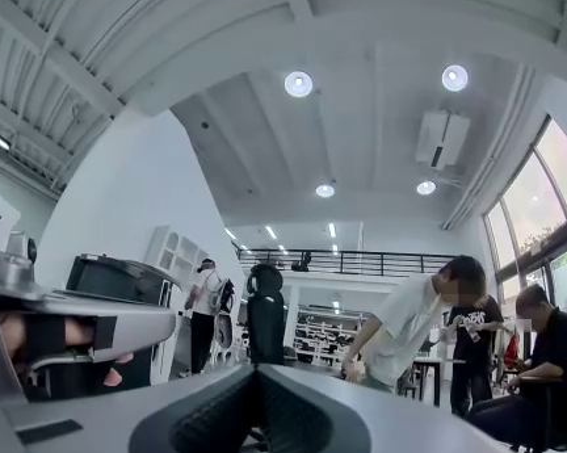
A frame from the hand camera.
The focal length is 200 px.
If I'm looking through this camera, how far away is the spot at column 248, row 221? Approximately 7.77 m.
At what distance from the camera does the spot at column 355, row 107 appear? Maybe 4.71 m.
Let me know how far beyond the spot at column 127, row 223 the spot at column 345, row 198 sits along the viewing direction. Approximately 5.05 m.
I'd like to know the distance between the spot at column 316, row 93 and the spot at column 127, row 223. ~4.91 m
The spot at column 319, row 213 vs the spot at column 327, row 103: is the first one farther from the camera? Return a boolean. True
